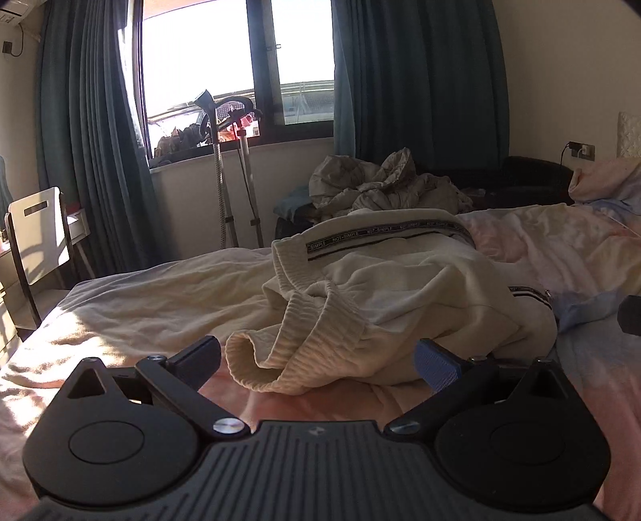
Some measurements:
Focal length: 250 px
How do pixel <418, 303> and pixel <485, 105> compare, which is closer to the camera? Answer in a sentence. Comparing how far pixel <418, 303> and pixel <485, 105> are from the camera, the nearer is pixel <418, 303>.
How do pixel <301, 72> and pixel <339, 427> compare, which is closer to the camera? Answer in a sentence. Comparing how far pixel <301, 72> and pixel <339, 427> are from the camera, the nearer is pixel <339, 427>.
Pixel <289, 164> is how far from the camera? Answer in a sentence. In this image, the depth of pixel <289, 164> is roughly 130.0 centimeters.
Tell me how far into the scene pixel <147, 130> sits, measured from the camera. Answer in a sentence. From where the picture was taken, pixel <147, 130> is about 105.1 centimeters away.
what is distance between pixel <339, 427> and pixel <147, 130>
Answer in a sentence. Pixel <147, 130> lies at a distance from pixel <339, 427> of about 169.9 centimeters.
